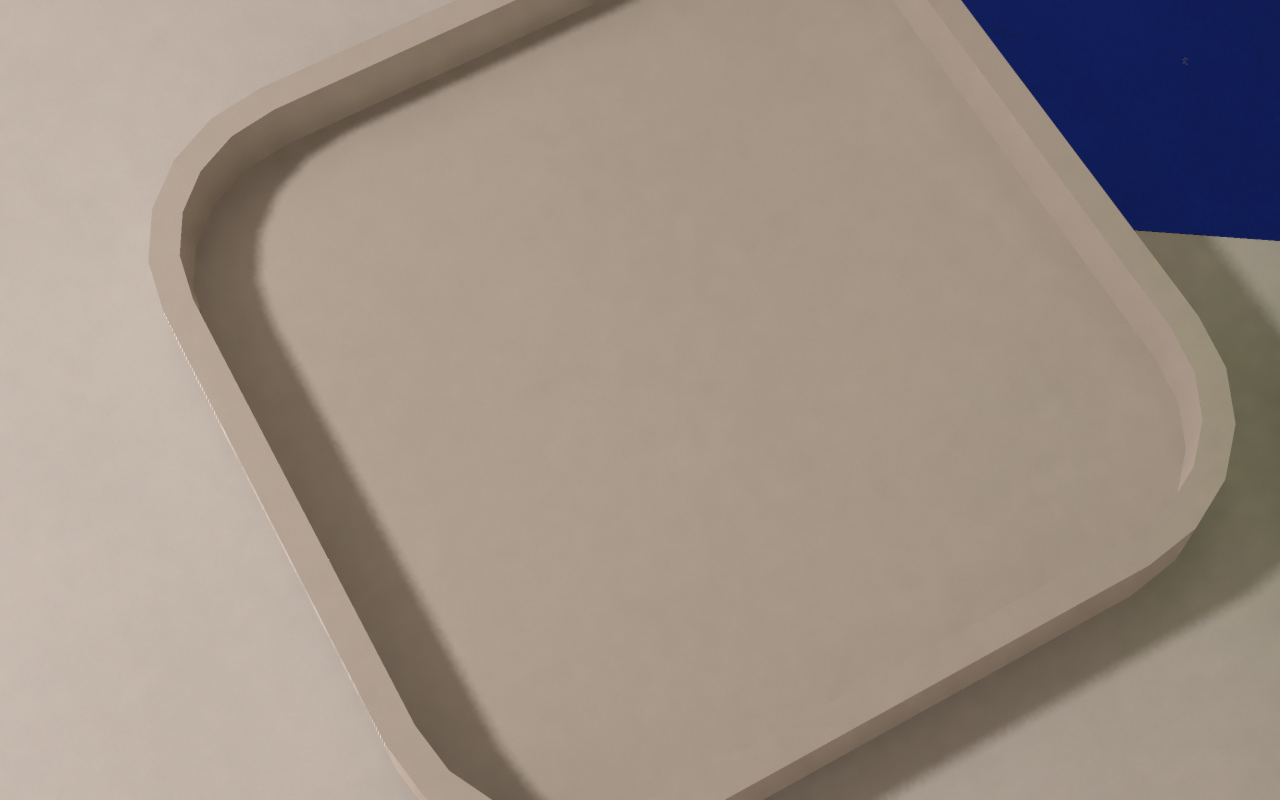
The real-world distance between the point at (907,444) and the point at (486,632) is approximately 88 millimetres.
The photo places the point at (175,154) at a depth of 429 millimetres.
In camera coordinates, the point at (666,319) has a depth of 409 millimetres.
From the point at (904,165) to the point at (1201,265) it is 63 millimetres.
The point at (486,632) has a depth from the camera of 381 millimetres.
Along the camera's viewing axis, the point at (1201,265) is 416 millimetres out.
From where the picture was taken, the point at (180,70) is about 438 millimetres away.
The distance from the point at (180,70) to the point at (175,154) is 21 millimetres.
